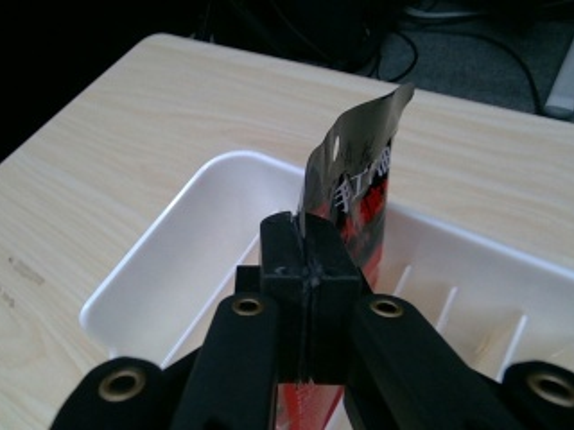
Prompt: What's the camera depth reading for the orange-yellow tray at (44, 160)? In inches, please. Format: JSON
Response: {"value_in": null}

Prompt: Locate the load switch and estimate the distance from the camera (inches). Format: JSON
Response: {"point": null, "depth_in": null}

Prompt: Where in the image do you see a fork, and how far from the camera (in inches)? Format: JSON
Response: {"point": null, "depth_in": null}

